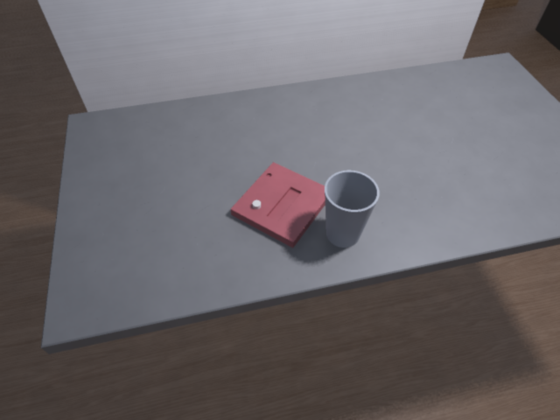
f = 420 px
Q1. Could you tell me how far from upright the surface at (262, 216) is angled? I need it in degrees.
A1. 90

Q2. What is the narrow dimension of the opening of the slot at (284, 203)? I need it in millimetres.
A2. 23

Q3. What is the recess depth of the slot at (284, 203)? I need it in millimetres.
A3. 6

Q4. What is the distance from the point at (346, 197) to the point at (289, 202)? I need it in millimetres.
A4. 106

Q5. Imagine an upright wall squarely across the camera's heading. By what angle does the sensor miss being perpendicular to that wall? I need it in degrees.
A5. 38

